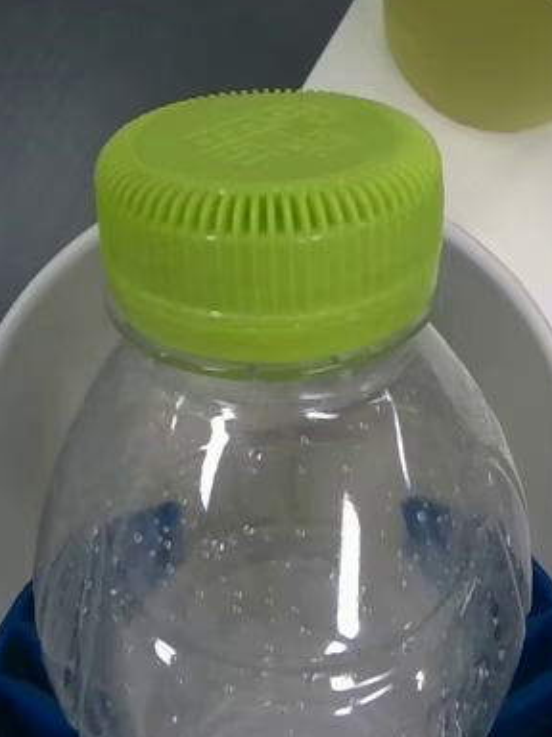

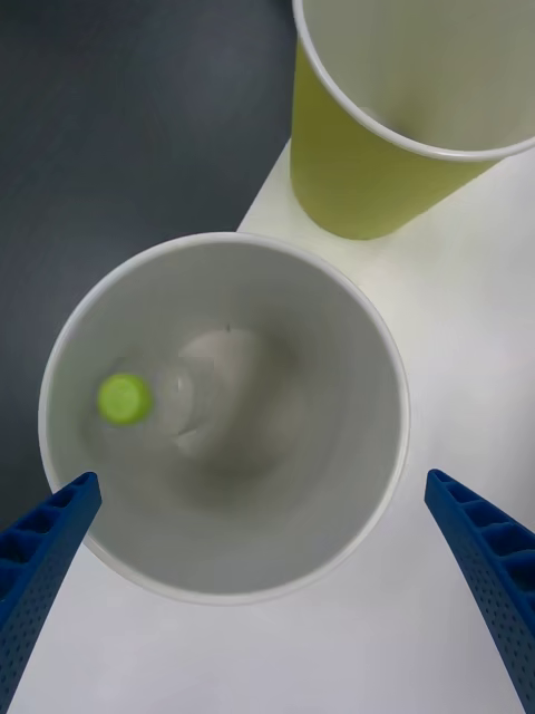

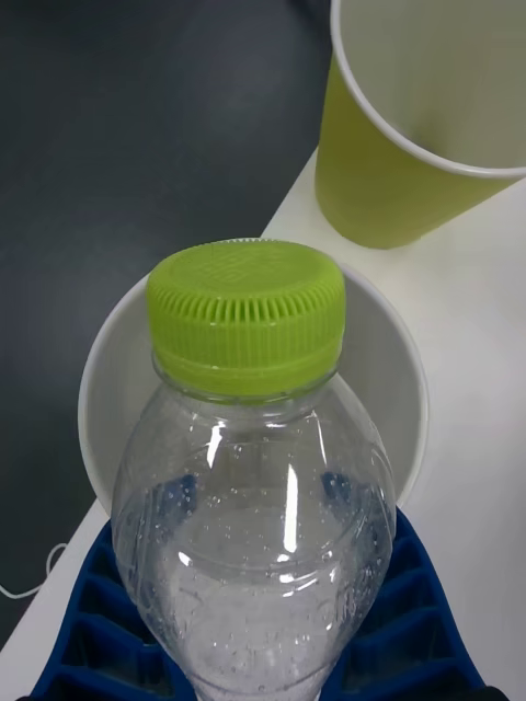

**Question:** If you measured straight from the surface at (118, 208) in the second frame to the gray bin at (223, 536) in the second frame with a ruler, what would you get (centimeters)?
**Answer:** 114.7 centimetres

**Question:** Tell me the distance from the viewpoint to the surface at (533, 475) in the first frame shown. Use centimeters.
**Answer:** 27.4 centimetres

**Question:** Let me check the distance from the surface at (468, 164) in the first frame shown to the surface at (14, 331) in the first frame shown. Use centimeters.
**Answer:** 33.0 centimetres

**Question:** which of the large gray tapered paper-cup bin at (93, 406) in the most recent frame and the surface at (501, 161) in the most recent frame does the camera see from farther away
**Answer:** The surface at (501, 161) in the most recent frame

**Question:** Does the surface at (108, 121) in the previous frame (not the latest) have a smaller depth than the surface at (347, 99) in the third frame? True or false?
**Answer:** False

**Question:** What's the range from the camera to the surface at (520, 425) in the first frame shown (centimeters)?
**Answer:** 28.0 centimetres

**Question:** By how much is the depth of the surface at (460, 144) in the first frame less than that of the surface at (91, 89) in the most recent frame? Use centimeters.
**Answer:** 81.7 centimetres

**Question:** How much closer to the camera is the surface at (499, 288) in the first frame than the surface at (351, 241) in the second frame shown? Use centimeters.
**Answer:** 24.8 centimetres

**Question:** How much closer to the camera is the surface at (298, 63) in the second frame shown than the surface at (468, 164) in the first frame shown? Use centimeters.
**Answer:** 17.4 centimetres

